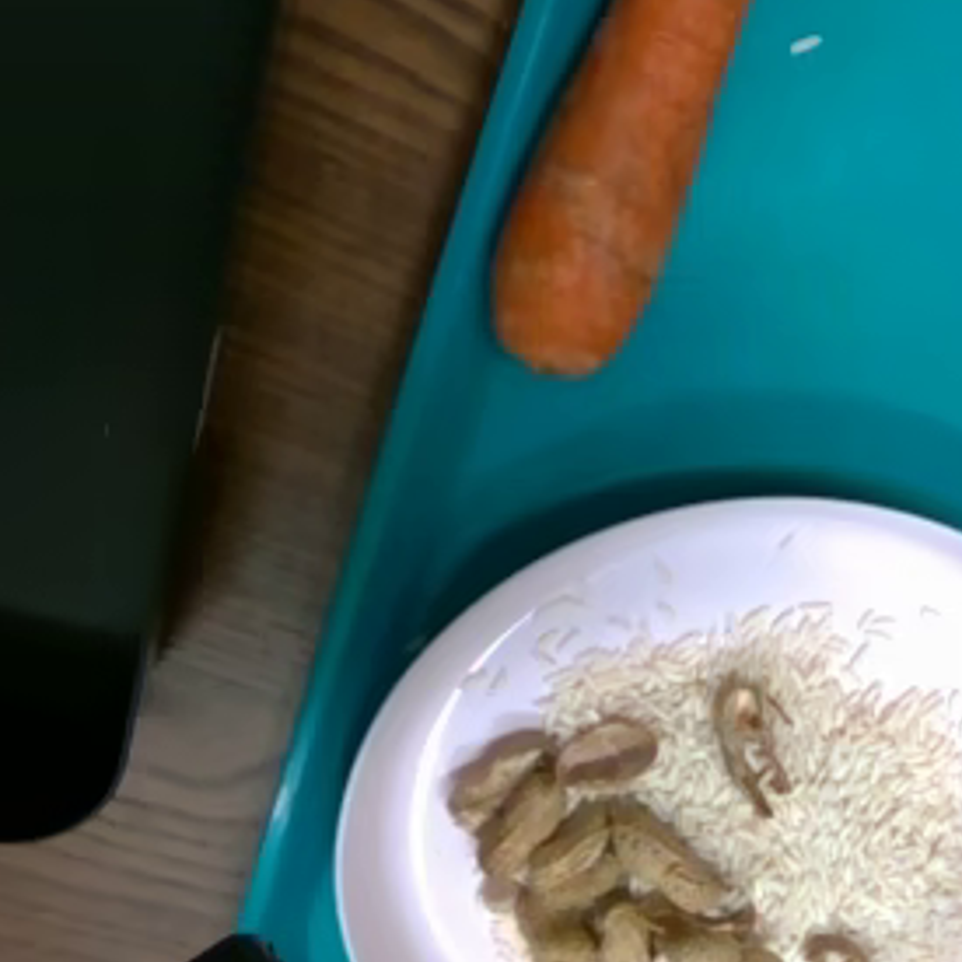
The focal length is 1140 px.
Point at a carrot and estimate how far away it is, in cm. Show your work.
Position in the image: (620, 155)
Opposite edges: (546, 131), (691, 182)
Size in pixels = sqrt((691 - 546)^2 + (182 - 131)^2) = 154 px
Actual size ≈ 2.6 cm
Depth = focal length * actual size / size in pixels = 1140 * 2.6 / 154 = 19.2 cm
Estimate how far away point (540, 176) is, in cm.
19.7
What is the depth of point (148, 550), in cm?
23.5
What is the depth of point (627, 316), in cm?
20.4
